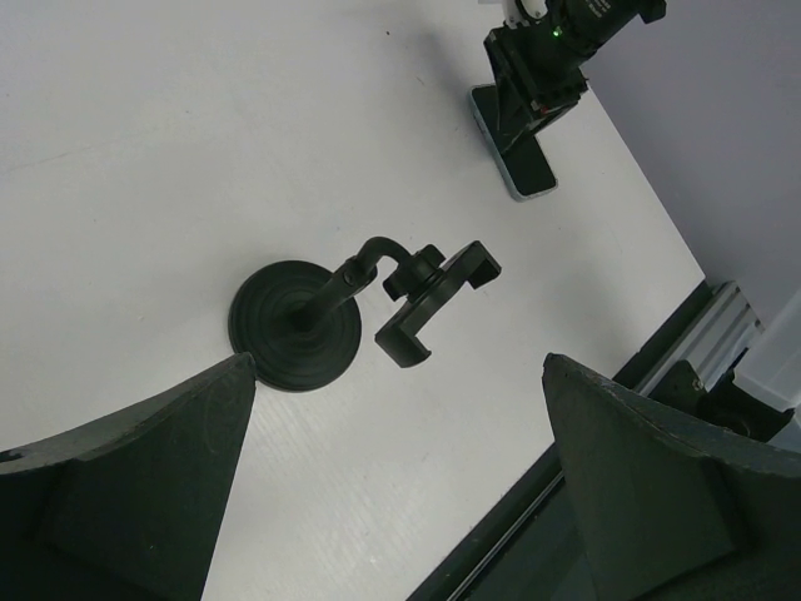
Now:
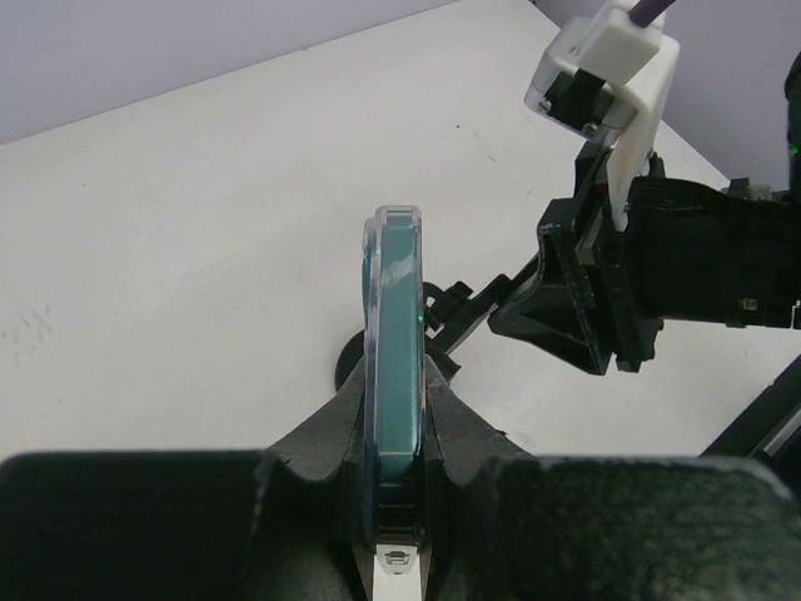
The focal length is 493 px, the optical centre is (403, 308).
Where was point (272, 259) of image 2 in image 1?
[149, 159]
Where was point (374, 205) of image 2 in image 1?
[286, 111]
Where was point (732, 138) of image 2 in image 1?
[641, 110]
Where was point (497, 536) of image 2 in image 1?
on the gripper
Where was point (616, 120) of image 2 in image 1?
moved
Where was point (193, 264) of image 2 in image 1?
[30, 148]
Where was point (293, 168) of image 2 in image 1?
[182, 39]
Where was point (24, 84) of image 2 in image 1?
out of view
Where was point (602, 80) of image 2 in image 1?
moved
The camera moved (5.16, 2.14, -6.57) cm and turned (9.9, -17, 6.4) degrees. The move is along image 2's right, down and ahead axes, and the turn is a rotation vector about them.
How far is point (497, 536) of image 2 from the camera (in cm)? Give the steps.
Same point in image 1: it moves with the camera, so can't triangulate
Estimated depth ≈ 3.7 cm
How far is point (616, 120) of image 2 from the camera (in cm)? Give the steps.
Same point in image 1: it moved, so can't triangulate
Estimated depth ≈ 18.8 cm
